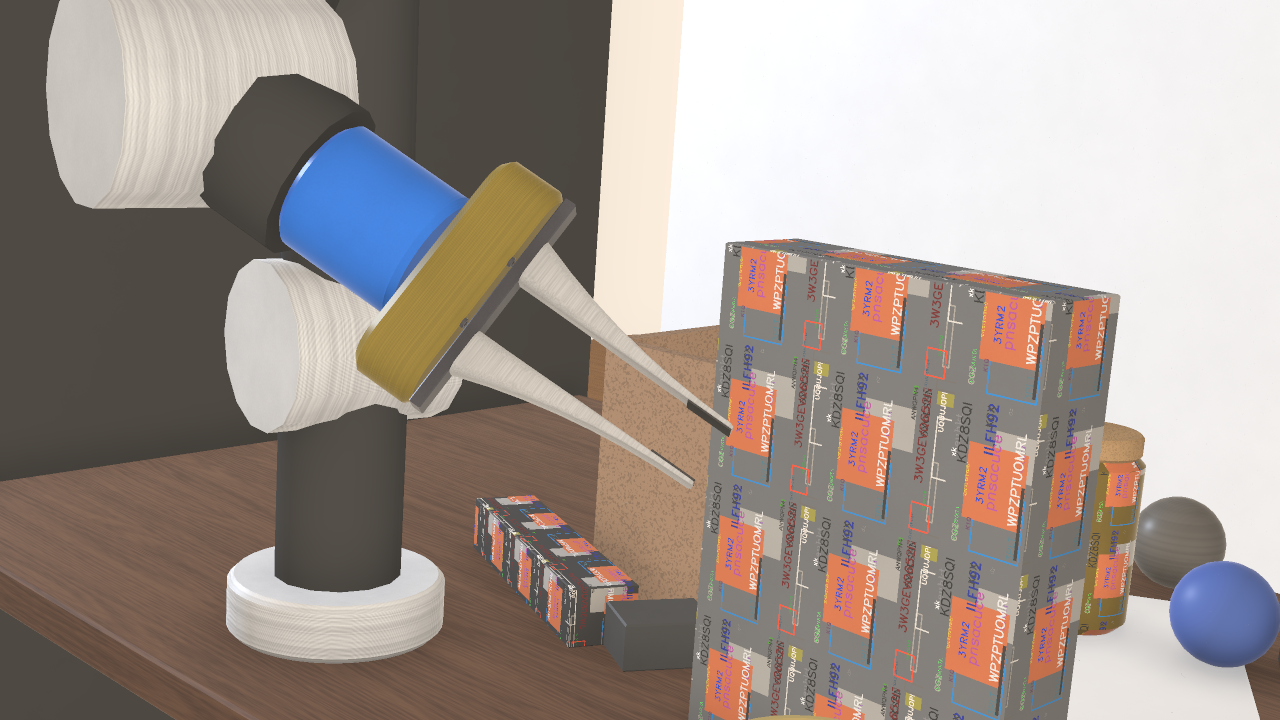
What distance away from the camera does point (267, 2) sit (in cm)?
72.9

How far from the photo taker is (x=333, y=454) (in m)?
0.935

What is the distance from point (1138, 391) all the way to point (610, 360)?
1.829ft

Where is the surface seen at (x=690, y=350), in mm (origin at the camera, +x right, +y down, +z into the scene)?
(35, -7, 1119)

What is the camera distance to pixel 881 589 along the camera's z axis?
0.781 m

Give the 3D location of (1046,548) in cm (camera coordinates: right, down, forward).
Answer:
(18.5, 8.6, 73.4)

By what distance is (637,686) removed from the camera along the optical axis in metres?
0.932

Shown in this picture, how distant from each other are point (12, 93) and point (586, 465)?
1.806 feet

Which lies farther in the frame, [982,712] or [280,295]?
[280,295]

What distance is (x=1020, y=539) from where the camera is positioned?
72.2 centimetres

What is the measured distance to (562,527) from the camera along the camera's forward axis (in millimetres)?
1097

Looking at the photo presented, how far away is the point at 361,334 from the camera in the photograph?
0.912 m

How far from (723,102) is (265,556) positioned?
0.854 metres

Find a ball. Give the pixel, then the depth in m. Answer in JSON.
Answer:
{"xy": [1224, 614], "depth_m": 0.995}

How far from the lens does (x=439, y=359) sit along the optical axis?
2.306ft

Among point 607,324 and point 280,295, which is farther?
point 280,295

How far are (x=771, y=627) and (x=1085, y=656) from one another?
0.966 feet

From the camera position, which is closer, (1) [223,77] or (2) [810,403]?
(1) [223,77]

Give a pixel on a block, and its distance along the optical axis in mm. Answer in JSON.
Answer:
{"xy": [651, 633], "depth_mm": 951}
